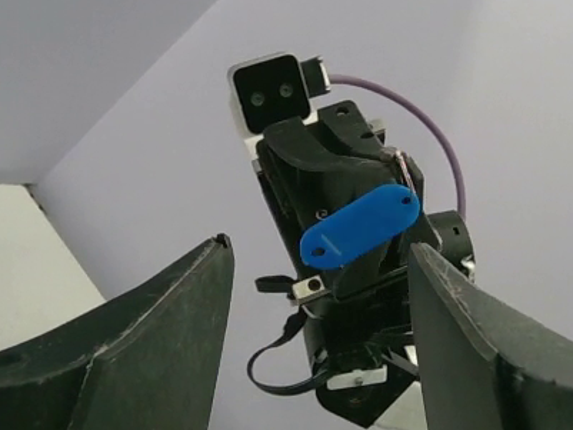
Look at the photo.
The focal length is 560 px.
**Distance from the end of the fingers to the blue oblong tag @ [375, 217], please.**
Approx. 5.6 cm.

